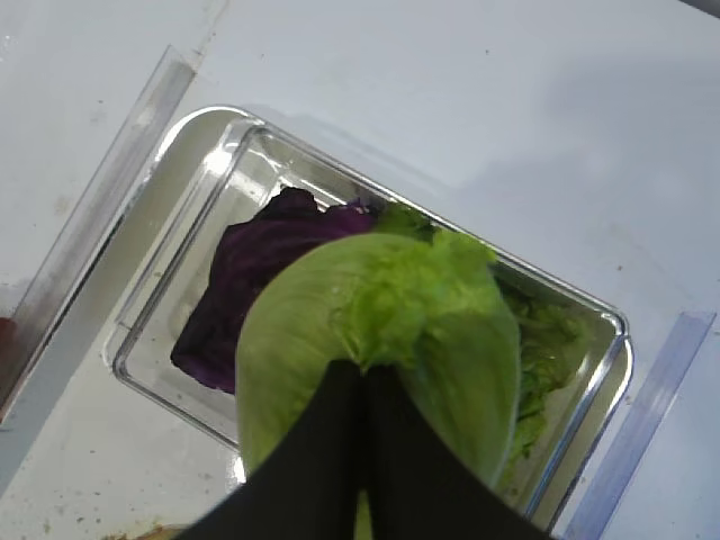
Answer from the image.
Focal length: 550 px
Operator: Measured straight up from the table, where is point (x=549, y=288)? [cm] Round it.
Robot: Relative to the table, the height of point (x=549, y=288) is 4 cm.
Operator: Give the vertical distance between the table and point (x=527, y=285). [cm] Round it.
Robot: Measured up from the table, point (x=527, y=285) is at 3 cm.
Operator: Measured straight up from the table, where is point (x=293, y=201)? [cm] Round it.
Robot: Point (x=293, y=201) is 3 cm above the table.
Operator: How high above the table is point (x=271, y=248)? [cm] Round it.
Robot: Point (x=271, y=248) is 4 cm above the table.
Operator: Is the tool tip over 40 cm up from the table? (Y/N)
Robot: N
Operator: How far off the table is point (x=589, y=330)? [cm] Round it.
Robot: Point (x=589, y=330) is 3 cm above the table.
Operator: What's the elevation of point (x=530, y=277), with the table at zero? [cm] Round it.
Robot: Measured up from the table, point (x=530, y=277) is at 3 cm.
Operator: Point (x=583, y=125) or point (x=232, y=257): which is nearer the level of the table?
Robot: Of point (x=583, y=125) and point (x=232, y=257), point (x=583, y=125) is lower.
